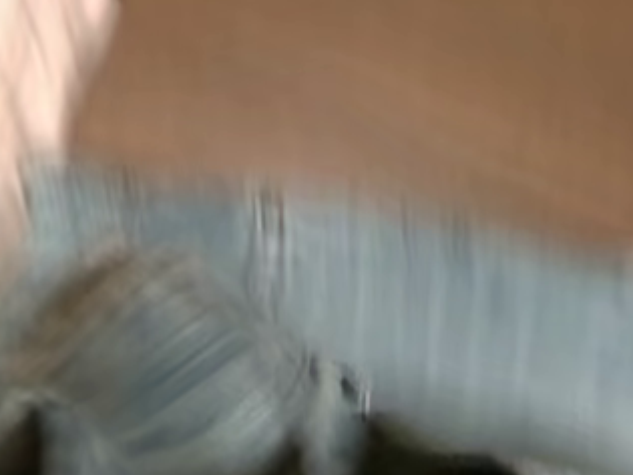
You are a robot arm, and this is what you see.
From this vantage point, how far off is the surface at column 402, row 403 (meters)? 0.263
How far away does the surface at column 308, row 343 sit from the point where this was shot (meters)? 0.255
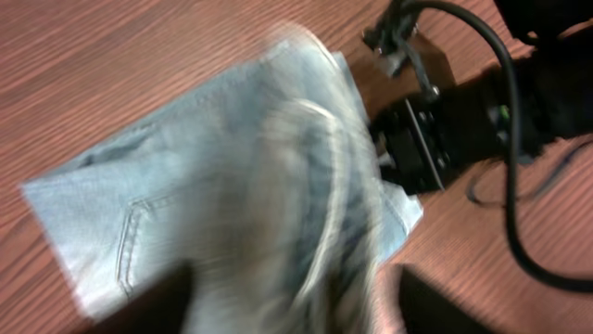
From this vantage point, how far off is the surface at column 158, row 244 (meters)? 0.259
How far away does the surface at column 197, row 141 sit from the point where this was shot (meters)? 0.269
